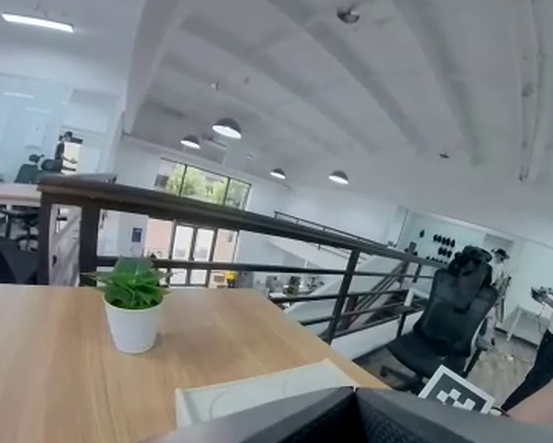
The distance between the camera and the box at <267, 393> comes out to 0.3 m.
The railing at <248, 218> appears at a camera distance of 1.1 m.
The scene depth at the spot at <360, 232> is 5.9 m.
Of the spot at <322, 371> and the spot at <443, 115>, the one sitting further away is the spot at <443, 115>.
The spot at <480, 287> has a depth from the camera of 1.2 m.
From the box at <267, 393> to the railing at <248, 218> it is 0.8 m.
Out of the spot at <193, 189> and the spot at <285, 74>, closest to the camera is the spot at <285, 74>.
